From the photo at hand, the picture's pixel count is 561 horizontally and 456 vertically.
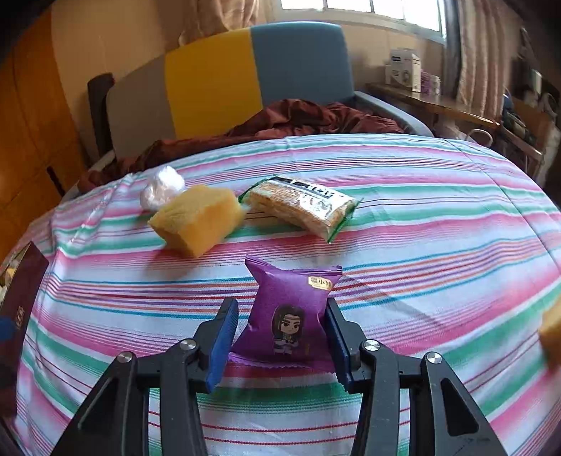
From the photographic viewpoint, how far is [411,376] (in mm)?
58

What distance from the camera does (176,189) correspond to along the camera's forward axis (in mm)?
249

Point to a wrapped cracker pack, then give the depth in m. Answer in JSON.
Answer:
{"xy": [304, 206], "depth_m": 0.173}

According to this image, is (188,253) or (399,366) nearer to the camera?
(399,366)

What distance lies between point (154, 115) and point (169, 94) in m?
0.115

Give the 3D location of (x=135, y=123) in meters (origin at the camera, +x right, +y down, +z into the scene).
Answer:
(-0.650, -0.491, 0.755)

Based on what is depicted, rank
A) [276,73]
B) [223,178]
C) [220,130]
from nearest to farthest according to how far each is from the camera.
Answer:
1. [223,178]
2. [276,73]
3. [220,130]

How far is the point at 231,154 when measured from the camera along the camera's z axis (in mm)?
333

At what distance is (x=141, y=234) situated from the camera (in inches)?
8.27

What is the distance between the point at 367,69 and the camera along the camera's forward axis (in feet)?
2.954

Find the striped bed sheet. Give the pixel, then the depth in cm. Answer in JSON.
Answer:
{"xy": [422, 245], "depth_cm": 15.7}

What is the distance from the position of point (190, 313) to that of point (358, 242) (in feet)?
0.455

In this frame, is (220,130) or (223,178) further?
(220,130)

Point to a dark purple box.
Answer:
(22, 291)

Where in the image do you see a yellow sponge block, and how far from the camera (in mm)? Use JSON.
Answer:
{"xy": [199, 223], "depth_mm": 166}

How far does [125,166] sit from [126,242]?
1.255ft

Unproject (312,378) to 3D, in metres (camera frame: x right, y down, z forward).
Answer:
(0.018, 0.080, 0.096)

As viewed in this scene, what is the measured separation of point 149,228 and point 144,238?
17 mm

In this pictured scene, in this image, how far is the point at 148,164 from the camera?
0.385 metres

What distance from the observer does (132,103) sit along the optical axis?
70.7 centimetres

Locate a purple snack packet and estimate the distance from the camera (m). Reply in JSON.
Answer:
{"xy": [288, 316], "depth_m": 0.096}

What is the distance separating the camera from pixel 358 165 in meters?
0.264

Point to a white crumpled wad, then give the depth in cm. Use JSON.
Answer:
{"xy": [161, 188], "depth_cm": 23.3}
